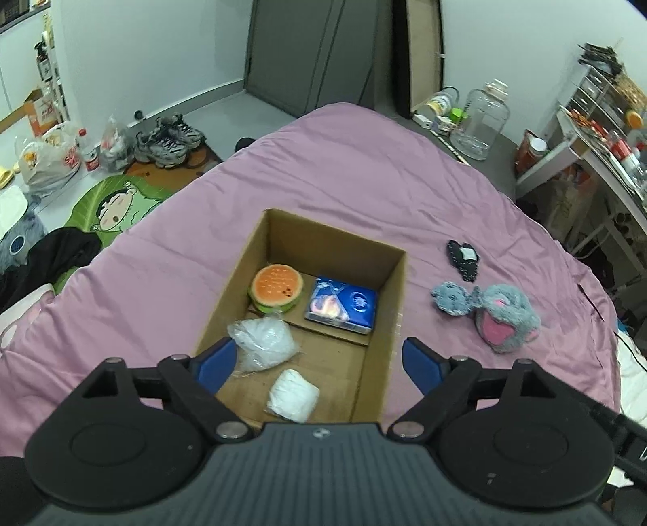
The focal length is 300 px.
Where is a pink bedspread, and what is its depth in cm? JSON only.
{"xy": [344, 174], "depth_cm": 47.3}
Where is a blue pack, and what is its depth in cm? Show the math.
Location: (343, 304)
Endpoints: (337, 327), (348, 283)
Span in the image = sqrt((348 - 337)^2 + (327 - 283)^2) = 45 px
True span ≈ 5.1 cm
Distance from the camera = focal length * true span / span in the image = 300 * 5.1 / 45 = 34.0 cm
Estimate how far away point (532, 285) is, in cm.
42.9
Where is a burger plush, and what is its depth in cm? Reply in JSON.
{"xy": [276, 288], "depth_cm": 30.6}
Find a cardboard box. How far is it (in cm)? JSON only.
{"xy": [394, 291], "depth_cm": 28.1}
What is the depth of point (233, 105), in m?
1.33
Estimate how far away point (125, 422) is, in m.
0.05
